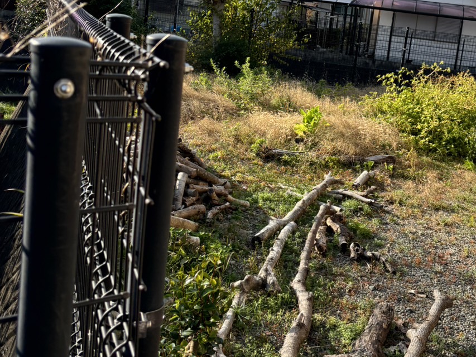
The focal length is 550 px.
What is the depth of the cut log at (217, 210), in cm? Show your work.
Opposite edges: (205, 220), (229, 202)
Actual size ~ 28.6 cm
Size in the image = sqrt((229 - 205)**2 + (220 - 202)**2) = 30 px
Distance = focal length * actual size / size in the image = 550 * 28.6 / 30 = 524.3 cm
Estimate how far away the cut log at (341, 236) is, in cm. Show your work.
Opposite edges: (330, 216), (348, 251)
Actual size ~ 37.4 cm
Size in the image = sqrt((348 - 330)**2 + (251 - 216)**2) = 39 px
Distance = focal length * actual size / size in the image = 550 * 37.4 / 39 = 527.4 cm
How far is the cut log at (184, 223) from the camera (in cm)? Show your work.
Opposite edges: (169, 221), (198, 227)
Actual size ~ 24.7 cm
Size in the image = sqrt((198 - 169)**2 + (227 - 221)**2) = 30 px
Distance = focal length * actual size / size in the image = 550 * 24.7 / 30 = 452.8 cm
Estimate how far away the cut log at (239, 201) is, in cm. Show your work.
Opposite edges: (226, 197), (250, 206)
Actual size ~ 26.1 cm
Size in the image = sqrt((250 - 226)**2 + (206 - 197)**2) = 26 px
Distance = focal length * actual size / size in the image = 550 * 26.1 / 26 = 552.1 cm
